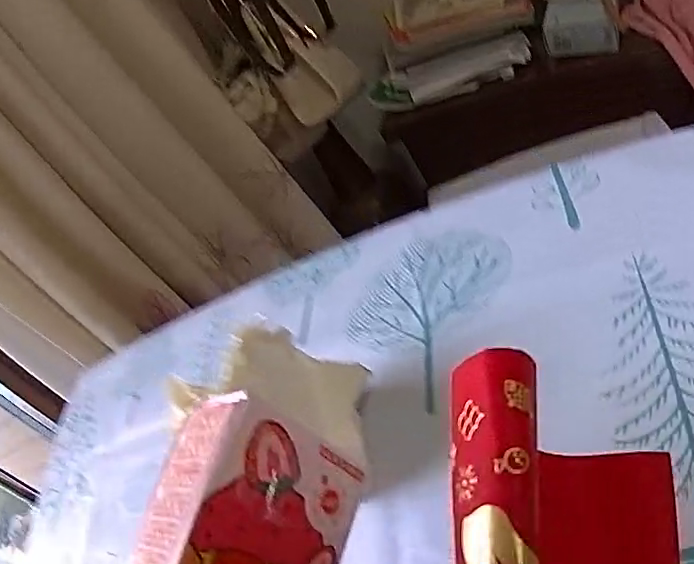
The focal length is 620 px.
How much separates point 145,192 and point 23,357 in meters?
0.23

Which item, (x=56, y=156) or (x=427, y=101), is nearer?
(x=56, y=156)

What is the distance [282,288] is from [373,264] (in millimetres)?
74

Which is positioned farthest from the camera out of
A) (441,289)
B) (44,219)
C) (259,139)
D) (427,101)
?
(427,101)

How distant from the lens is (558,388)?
248 millimetres

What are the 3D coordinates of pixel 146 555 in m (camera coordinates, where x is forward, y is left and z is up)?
(0.153, 0.060, -0.071)

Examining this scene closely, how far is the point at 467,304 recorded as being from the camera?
0.31m

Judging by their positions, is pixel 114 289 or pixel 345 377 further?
pixel 114 289

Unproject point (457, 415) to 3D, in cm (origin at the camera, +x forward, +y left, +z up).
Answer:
(10.6, -2.0, -2.4)

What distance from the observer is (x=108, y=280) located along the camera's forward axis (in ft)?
2.07

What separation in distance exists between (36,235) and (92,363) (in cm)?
15.7

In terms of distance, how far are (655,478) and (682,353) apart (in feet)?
0.40

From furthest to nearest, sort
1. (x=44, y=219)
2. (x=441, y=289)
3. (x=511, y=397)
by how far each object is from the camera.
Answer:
(x=44, y=219), (x=441, y=289), (x=511, y=397)

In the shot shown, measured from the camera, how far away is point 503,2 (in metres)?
0.86

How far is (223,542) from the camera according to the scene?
0.484ft

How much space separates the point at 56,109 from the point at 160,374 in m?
0.35

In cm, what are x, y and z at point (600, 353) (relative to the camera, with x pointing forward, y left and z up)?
(24.9, -11.0, -2.9)

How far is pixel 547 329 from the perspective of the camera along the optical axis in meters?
0.27

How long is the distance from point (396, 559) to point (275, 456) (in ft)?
0.34

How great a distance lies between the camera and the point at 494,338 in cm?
28.7

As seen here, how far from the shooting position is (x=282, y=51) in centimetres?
87.3

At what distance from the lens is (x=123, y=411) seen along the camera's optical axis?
17.40 inches

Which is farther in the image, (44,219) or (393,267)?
(44,219)
